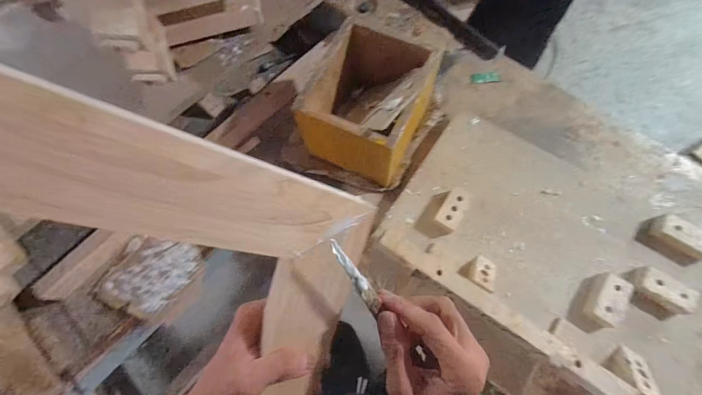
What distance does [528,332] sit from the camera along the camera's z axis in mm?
439

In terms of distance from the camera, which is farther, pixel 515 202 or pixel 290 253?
pixel 515 202

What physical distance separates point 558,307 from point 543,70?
5.264 feet

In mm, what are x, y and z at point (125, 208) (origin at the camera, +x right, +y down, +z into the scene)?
(-116, 6, 162)

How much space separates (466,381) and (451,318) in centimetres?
4.4

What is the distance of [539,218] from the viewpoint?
0.56 metres

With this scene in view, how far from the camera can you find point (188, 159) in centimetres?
16.8

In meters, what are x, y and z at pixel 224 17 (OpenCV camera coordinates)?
(-0.240, -0.342, 0.597)

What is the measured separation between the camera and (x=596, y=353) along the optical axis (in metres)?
0.49

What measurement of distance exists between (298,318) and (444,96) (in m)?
0.60

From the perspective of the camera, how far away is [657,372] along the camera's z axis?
0.48 m

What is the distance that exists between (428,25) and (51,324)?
100.2 cm

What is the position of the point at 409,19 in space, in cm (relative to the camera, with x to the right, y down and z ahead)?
(12.2, -37.3, 65.9)

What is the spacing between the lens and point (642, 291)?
0.50 m

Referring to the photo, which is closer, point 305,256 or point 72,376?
point 305,256

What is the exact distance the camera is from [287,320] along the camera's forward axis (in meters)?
0.23

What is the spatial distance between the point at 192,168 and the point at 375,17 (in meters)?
0.64

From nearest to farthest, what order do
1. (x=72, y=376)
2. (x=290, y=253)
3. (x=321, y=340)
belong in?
(x=290, y=253) → (x=321, y=340) → (x=72, y=376)

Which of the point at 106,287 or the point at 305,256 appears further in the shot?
the point at 106,287

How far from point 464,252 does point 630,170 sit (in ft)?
1.29

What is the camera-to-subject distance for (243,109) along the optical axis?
2.139ft

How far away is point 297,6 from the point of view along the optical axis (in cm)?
67.8

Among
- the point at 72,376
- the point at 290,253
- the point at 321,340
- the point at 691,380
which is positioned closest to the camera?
the point at 290,253
